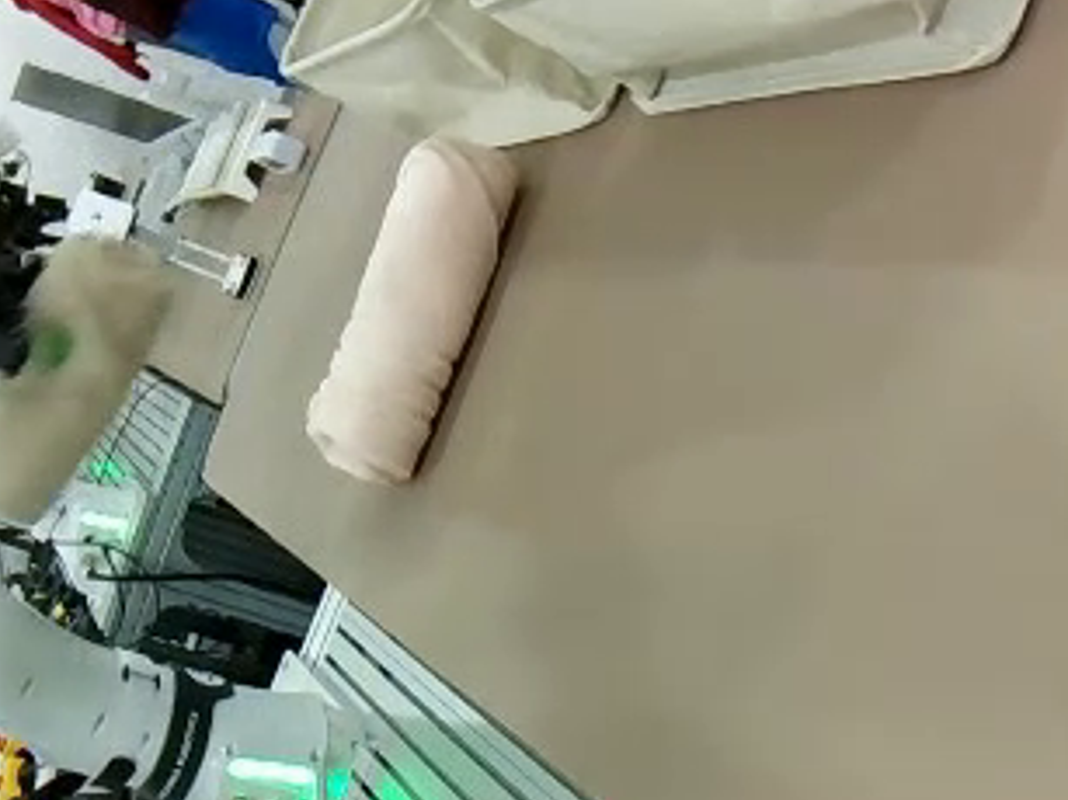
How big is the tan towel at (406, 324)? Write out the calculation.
True span ≈ 21.5 cm
Opposite edges: (349, 474), (474, 146)
Span in pixels = √((474 - 349)² + (474 - 146)²) = 351 px
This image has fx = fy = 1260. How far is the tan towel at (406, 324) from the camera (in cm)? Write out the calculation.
Distance = focal length × true span / span in pixels = 1260 × 21.5 / 351 = 77.2 cm
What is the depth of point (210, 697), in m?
1.065
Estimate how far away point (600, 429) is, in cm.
61.1
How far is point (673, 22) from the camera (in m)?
0.516
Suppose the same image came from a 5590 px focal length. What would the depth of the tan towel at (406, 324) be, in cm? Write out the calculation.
Distance = focal length × true span / span in pixels = 5590 × 21.5 / 351 = 342.4 cm
